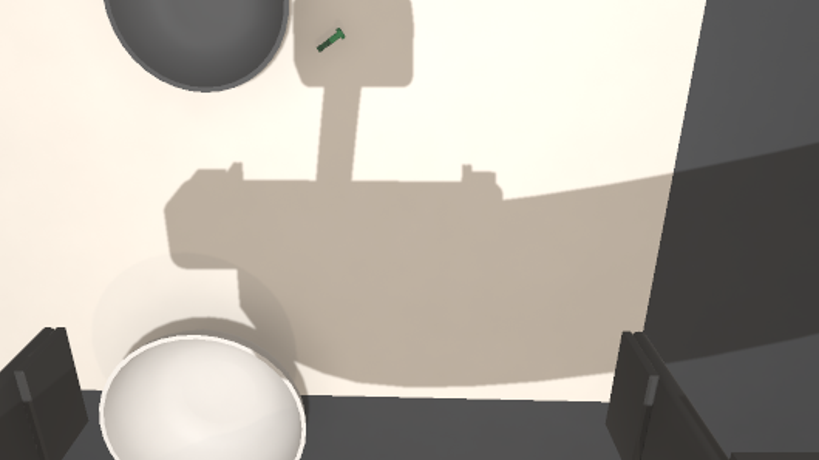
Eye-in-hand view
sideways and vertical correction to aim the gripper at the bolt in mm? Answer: left 32 millimetres; up 36 millimetres
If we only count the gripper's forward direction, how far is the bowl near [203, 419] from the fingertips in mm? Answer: roughly 278 millimetres
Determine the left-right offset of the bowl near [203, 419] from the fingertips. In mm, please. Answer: left 141 millimetres
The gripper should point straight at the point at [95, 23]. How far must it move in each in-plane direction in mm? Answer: left 177 millimetres; up 44 millimetres
